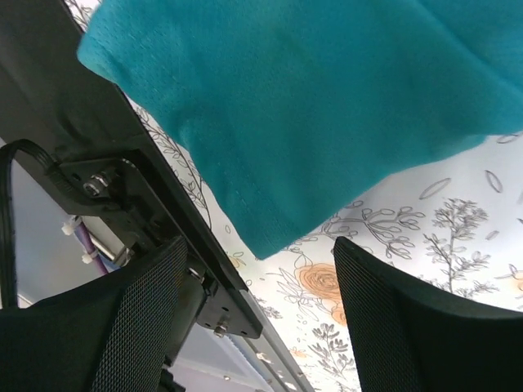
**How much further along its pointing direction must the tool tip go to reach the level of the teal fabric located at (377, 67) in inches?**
0.4 in.

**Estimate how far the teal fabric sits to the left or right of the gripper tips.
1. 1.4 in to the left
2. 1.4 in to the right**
2

